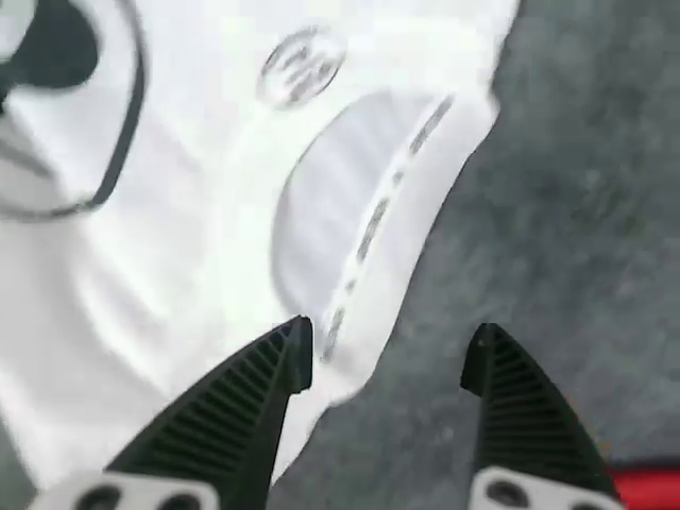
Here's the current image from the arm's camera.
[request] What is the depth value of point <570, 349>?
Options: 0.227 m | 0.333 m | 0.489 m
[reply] 0.227 m
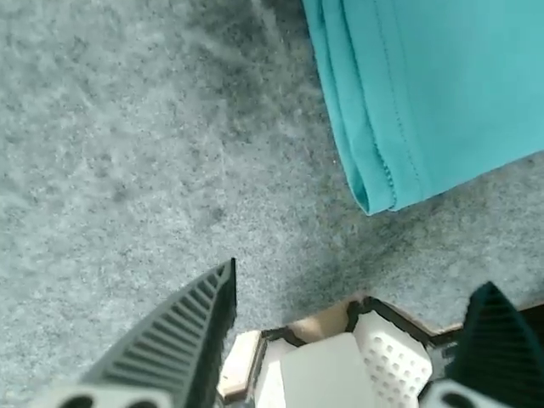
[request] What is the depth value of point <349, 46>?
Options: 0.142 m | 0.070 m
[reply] 0.142 m
